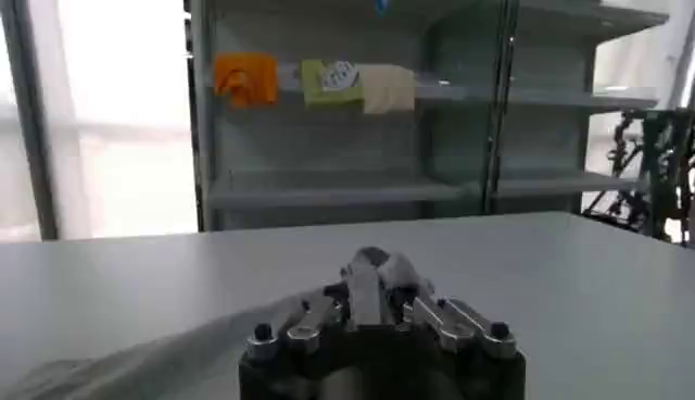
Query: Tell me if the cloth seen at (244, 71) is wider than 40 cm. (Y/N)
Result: N
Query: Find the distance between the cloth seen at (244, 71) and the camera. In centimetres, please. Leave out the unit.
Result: 103.7
